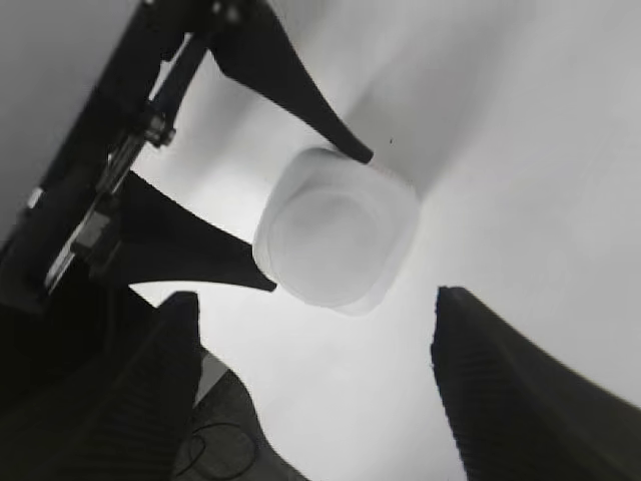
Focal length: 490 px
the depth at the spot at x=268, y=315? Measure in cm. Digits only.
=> 30
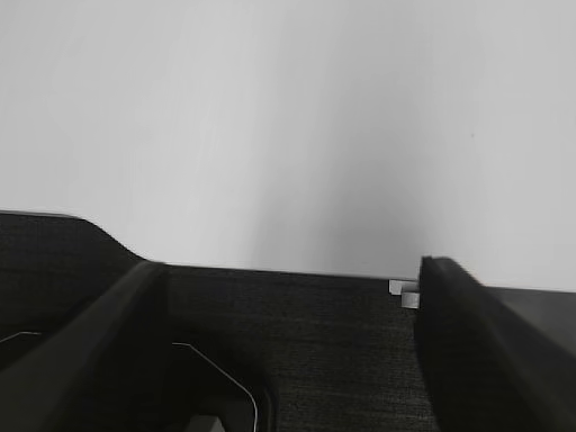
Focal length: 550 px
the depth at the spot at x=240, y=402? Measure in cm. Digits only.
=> 97
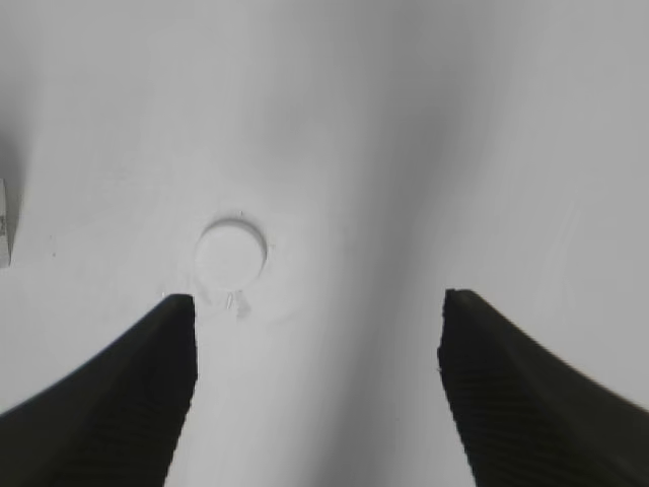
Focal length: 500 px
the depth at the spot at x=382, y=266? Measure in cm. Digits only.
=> 29
